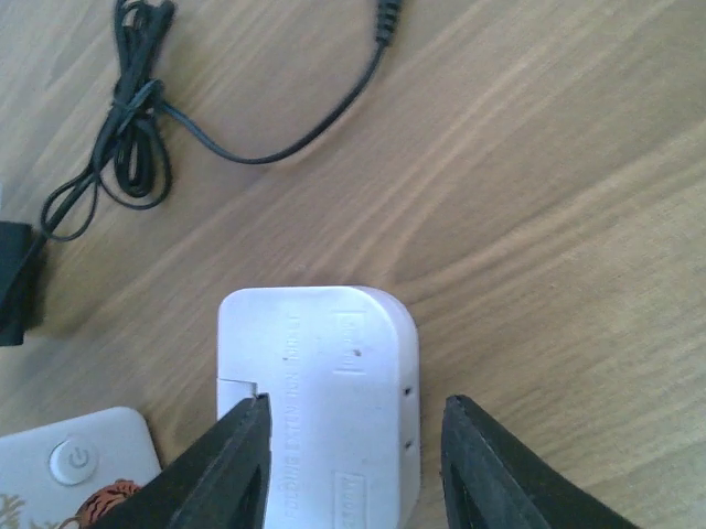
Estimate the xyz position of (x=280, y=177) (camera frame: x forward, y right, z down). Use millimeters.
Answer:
(133, -22, -28)

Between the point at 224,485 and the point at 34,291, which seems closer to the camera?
the point at 224,485

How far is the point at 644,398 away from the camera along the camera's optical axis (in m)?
0.09

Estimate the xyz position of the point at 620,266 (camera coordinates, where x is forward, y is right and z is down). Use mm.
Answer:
(94, 59, -1)

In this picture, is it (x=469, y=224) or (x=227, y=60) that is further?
(x=227, y=60)

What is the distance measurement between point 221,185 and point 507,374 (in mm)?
104

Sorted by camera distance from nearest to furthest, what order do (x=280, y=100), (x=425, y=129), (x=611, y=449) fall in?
(x=611, y=449), (x=425, y=129), (x=280, y=100)

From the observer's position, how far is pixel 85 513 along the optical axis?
0.393 feet

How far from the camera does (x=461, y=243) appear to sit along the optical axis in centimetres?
10.9

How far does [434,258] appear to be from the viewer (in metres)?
0.11

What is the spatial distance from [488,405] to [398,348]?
27 millimetres

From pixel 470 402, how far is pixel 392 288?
0.131 ft

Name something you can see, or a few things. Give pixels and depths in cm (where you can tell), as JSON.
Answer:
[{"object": "black cable", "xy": [138, 138]}, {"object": "white adapter", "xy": [320, 397], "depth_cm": 10.5}]

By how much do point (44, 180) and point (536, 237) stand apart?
0.648 ft

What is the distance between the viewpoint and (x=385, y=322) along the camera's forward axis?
0.10 m

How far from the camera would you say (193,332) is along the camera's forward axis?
0.14 meters

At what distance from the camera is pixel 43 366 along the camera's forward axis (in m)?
0.18

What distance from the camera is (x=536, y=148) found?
0.337 feet
